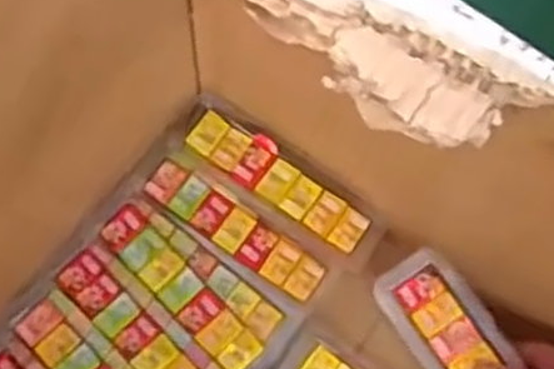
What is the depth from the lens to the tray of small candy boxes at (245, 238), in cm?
54.1
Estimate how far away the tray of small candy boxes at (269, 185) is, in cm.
54.1
